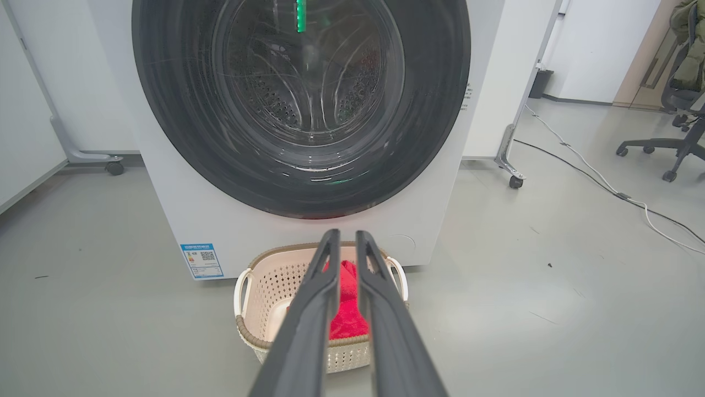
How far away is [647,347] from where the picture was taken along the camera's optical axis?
0.54 m

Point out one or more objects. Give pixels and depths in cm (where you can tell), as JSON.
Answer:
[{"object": "basket", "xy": [250, 275], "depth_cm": 48.6}, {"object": "cable", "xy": [607, 188]}, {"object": "office chair", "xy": [680, 138]}]

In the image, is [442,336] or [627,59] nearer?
[442,336]

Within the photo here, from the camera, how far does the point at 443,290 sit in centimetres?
64.5

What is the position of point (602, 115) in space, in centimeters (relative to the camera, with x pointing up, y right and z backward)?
(72.7, 227.1, -239.7)

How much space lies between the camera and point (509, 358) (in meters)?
0.51

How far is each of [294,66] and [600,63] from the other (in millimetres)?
3457

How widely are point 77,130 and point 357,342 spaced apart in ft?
4.23

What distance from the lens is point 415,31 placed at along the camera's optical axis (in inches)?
14.67

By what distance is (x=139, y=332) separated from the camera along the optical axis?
1.712 feet

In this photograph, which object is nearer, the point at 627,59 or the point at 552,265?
the point at 552,265

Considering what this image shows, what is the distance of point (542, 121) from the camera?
2.06 meters

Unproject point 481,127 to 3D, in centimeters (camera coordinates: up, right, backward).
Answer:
(27.7, 53.0, -112.0)

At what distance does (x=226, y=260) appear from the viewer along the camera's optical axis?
0.57 meters

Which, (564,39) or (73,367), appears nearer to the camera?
(73,367)

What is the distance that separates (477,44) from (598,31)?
123.83 inches

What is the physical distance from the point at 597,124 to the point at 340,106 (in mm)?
2620

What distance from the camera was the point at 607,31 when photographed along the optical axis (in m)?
2.38
